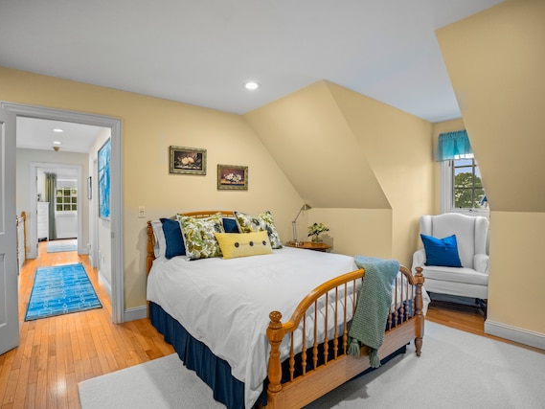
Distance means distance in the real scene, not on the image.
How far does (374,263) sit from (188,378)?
1.57 metres

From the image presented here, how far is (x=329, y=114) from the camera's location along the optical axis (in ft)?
10.8

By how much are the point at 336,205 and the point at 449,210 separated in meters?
1.64

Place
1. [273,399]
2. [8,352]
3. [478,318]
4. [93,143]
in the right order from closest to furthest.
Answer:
1. [273,399]
2. [8,352]
3. [478,318]
4. [93,143]

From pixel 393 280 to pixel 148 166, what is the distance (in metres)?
2.69

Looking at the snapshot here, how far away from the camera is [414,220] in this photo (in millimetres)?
4300

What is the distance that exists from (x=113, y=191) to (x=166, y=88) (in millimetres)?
1198

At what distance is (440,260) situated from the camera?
3707 millimetres

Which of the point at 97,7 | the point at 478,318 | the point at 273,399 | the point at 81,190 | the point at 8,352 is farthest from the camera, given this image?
the point at 81,190

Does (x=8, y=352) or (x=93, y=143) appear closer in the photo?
(x=8, y=352)

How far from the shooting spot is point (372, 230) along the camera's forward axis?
13.5 feet

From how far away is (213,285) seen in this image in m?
2.13

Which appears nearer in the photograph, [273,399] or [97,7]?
[273,399]

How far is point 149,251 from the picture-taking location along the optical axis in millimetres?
3298

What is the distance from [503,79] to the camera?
2.19 meters

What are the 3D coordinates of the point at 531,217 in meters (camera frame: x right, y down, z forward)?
(2.38, 0.12, 2.83)

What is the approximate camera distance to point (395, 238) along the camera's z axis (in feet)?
12.9

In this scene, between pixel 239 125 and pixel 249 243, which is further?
pixel 239 125

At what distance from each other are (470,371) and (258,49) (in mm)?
2952

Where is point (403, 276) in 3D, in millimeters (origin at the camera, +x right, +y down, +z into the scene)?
(1050, 574, 2448)

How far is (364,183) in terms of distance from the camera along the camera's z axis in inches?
151

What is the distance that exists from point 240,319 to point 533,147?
261 centimetres

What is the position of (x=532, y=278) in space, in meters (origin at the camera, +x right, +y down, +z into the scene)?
(2.38, 0.68, 2.82)
